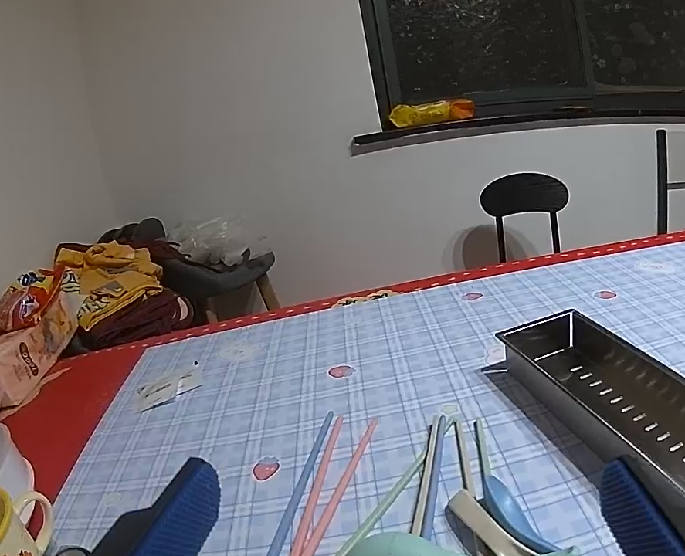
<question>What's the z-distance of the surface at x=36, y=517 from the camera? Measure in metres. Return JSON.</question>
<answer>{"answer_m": 0.362}</answer>
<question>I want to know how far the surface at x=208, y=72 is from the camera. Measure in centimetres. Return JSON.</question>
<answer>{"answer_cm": 126.8}</answer>
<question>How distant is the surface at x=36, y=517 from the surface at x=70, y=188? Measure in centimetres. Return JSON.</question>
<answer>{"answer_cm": 96.2}</answer>
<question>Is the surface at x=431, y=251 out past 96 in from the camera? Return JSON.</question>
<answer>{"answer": false}</answer>
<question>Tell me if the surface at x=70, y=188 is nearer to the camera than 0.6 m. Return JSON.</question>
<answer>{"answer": false}</answer>
